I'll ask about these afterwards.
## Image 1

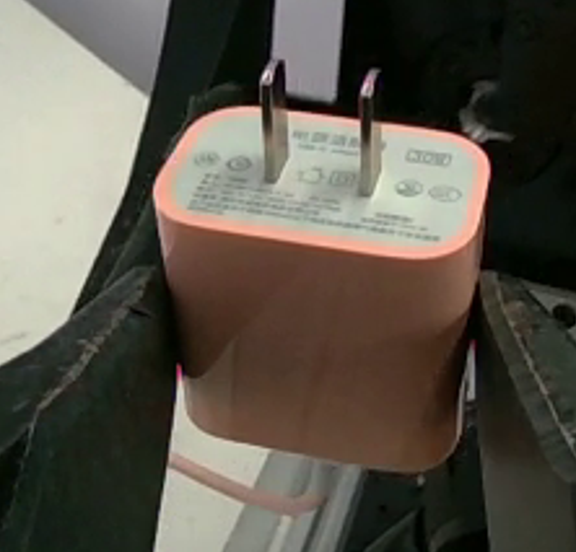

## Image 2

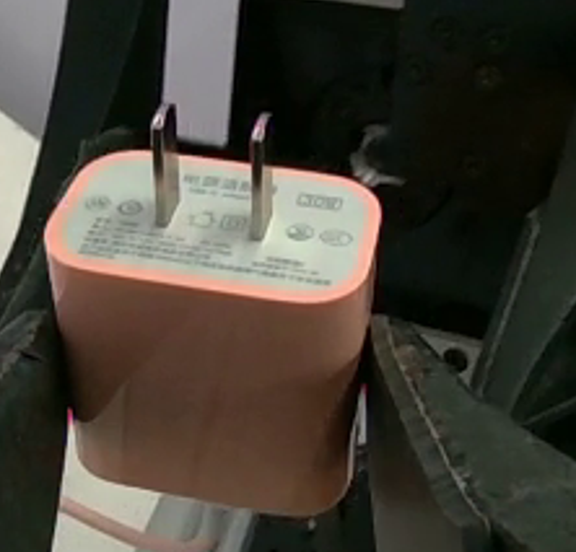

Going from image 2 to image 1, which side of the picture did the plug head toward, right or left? right
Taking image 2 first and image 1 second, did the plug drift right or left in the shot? right
